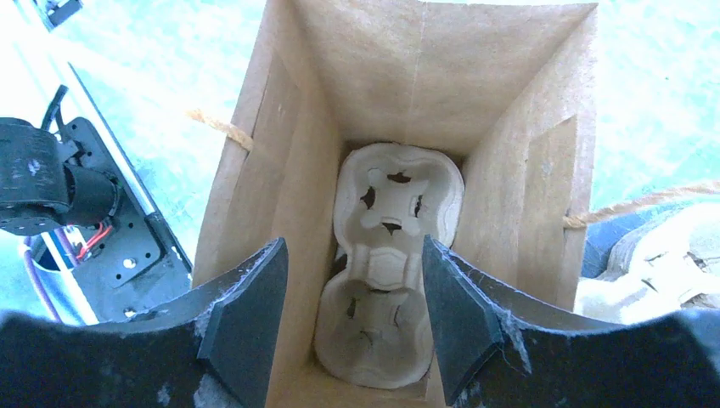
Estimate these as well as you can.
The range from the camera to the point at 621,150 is 36.8cm.
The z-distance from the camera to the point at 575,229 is 11.6cm.
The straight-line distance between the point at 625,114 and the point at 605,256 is 14.7cm.
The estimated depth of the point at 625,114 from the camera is 37.2cm.
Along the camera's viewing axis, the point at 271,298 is 11.9cm out.
